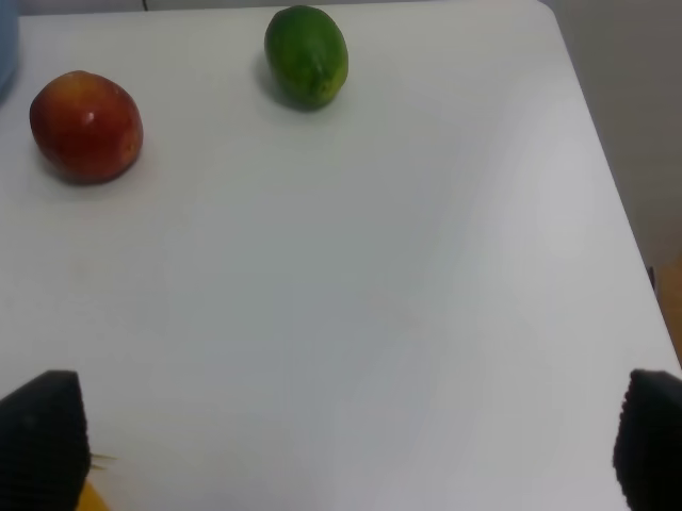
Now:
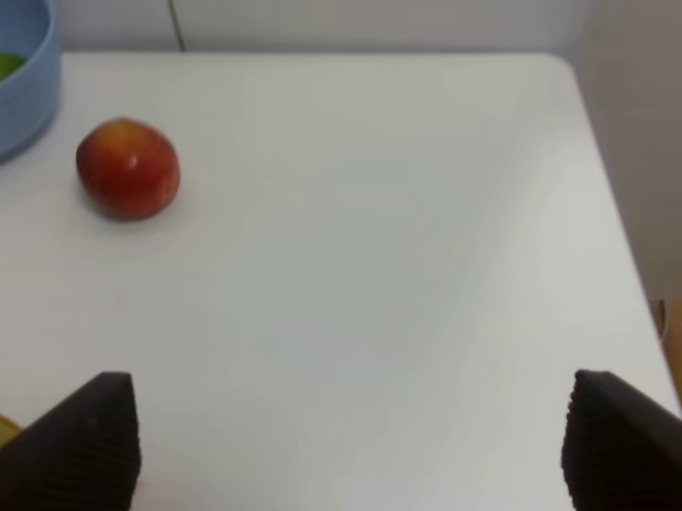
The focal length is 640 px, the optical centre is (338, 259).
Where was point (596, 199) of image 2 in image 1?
[585, 143]
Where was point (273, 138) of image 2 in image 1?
[243, 95]
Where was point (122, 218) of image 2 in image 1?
[83, 182]
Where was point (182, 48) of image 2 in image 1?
[145, 8]
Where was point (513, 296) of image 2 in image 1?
[501, 245]
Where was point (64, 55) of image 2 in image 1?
[22, 18]
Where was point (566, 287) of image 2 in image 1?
[557, 233]
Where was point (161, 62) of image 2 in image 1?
[123, 22]
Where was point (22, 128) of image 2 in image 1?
out of view
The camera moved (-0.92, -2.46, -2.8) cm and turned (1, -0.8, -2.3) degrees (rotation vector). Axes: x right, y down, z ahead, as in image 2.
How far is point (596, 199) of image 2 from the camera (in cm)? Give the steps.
Match in image 1: (585, 143)
Lens distortion: small
Corrected for the turn = (585, 143) rotated by (-1, 0.8, 2.3) degrees = (599, 164)
Disparity in y = 164 − 199 = -35 px
Pixels from centre = 164 − 259 = -95 px
Depth = (focal length × move down − pixels from centre × move ahead) / disparity = (640 × (-2.46) − (-95) × (-2.8)) / (-35) = (-1574.4 − 266) / (-35) = -1840.4 / (-35) = 52.6 cm
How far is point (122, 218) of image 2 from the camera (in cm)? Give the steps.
Match in image 1: (83, 182)
Lens distortion: small
Corrected for the turn = (83, 182) rotated by (-1, 0.8, 2.3) degrees = (97, 184)
Disparity in y = 184 − 218 = -34 px
Pixels from centre = 184 − 259 = -75 px
Depth = (focal length × move down − pixels from centre × move ahead) / disparity = (640 × (-2.46) − (-75) × (-2.8)) / (-34) = (-1574.4 − 210) / (-34) = -1784.4 / (-34) = 52.5 cm
